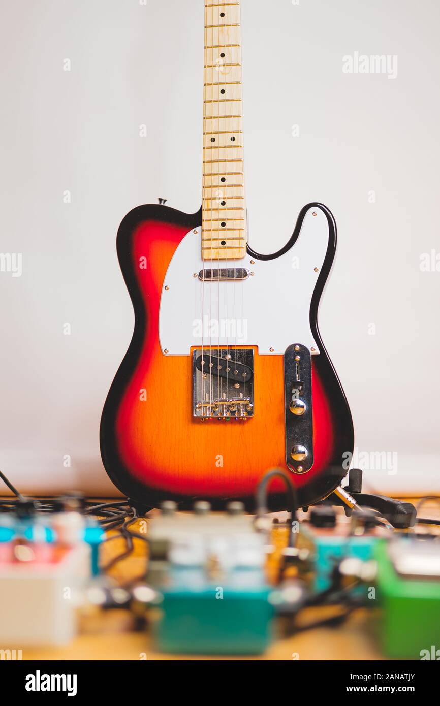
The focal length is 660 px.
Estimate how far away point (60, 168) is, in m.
1.077
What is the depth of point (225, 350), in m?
0.821
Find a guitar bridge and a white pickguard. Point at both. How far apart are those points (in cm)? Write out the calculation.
Guitar bridge: pixel (223, 383), depth ~ 81.1 cm
White pickguard: pixel (246, 299), depth ~ 83.5 cm
Difference in the image plane ~ 10.9 cm
Depth difference = 83.5 - 81.1 = 2.4 cm
Straight-line distance = sqrt(difference in the image plane**2 + depth difference**2) = sqrt(10.9**2 + 2.4**2) = 11.2 cm
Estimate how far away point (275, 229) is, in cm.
105.3
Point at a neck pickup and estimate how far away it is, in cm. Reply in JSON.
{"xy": [224, 275], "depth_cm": 84.5}
